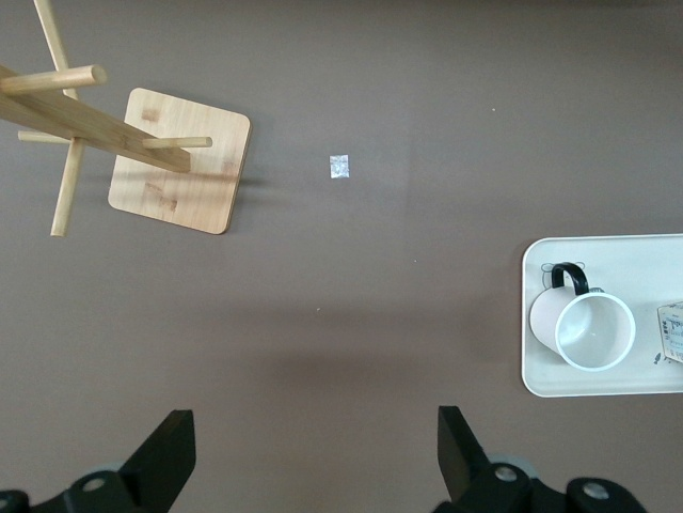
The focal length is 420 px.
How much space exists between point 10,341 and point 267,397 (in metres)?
0.364

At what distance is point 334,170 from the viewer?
548 millimetres

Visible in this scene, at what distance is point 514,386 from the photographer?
570mm

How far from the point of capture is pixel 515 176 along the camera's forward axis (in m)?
0.549

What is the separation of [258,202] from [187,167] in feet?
0.332

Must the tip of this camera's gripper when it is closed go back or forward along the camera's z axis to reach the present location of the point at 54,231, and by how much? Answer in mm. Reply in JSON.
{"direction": "forward", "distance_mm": 144}

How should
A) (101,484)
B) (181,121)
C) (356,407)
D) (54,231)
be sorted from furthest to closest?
(356,407) → (181,121) → (54,231) → (101,484)

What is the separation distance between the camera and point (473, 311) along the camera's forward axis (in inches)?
22.15

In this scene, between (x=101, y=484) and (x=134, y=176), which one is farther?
(x=134, y=176)

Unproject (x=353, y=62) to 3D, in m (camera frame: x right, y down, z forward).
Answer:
(0.012, -0.259, 0.538)

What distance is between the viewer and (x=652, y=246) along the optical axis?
1.824ft

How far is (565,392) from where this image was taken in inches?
22.31

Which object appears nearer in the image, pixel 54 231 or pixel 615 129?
pixel 54 231

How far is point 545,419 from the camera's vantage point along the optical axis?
22.59 inches

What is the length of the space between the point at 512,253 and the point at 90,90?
60.3 cm

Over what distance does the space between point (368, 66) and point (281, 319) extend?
0.353m

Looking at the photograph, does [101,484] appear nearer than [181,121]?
Yes

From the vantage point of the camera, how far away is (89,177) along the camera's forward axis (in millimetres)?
550

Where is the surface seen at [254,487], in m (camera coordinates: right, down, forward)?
(-0.128, 0.321, 0.581)

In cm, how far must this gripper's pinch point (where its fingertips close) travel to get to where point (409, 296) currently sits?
40.9

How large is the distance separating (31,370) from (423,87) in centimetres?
65.9

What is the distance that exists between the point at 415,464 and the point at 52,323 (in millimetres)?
540

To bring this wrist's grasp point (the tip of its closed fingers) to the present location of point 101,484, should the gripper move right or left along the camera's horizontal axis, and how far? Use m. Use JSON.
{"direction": "left", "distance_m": 0.051}

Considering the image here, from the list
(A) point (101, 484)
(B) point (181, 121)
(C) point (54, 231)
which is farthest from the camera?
(B) point (181, 121)

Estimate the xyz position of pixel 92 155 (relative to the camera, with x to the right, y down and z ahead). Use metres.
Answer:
(-0.337, -0.141, 0.548)

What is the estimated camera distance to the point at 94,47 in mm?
537

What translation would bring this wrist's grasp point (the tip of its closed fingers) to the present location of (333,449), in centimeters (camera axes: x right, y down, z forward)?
(-0.6, 20.1, 41.3)
